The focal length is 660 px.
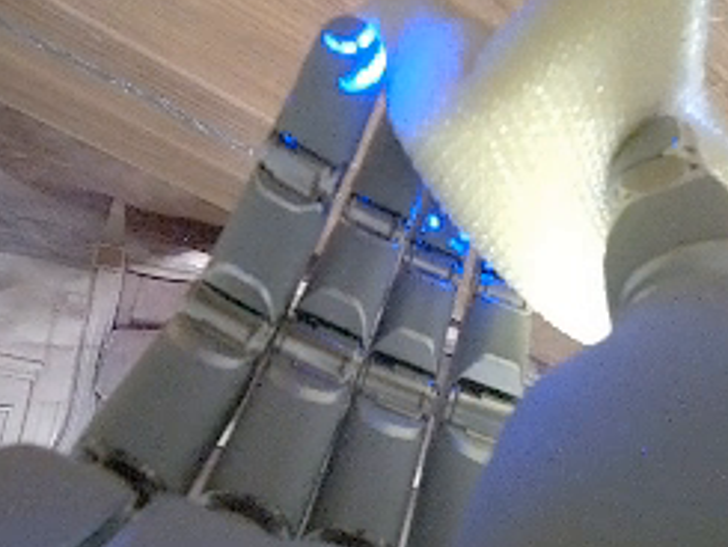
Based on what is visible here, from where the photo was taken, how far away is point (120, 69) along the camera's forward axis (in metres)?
0.429

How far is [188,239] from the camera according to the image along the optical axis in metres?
0.699

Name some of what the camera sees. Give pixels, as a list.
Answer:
- sponge (586,111)

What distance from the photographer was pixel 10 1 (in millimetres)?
397

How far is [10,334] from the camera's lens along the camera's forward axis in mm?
619

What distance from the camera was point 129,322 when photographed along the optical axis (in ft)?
2.208

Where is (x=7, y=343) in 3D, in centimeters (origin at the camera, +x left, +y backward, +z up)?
(32.0, -61.9, -6.2)

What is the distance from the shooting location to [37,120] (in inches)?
26.33

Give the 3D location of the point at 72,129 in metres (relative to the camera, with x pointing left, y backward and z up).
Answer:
(0.263, -0.651, 0.116)

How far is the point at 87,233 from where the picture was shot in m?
0.660

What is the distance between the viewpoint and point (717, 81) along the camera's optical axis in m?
0.205

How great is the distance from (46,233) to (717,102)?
1.937 feet
